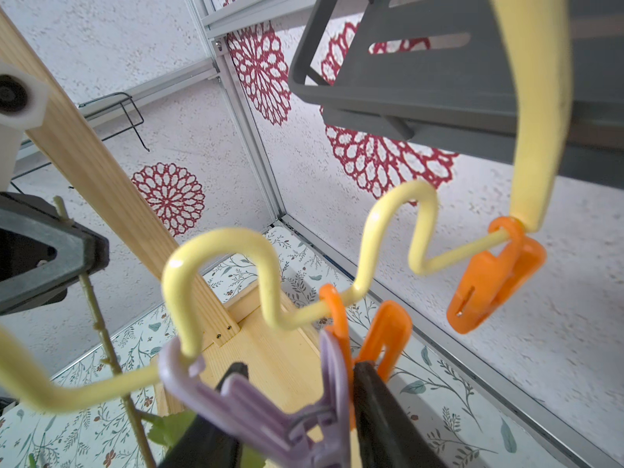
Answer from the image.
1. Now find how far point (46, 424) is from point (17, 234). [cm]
Looks like 53.5 cm.
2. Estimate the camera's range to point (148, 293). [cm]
Approximately 64.2 cm.
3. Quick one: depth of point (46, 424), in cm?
It's 44.5 cm away.
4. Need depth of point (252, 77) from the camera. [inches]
Looks like 19.7 in.
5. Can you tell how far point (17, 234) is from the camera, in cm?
Its depth is about 13.7 cm.
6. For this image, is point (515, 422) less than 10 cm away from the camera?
No
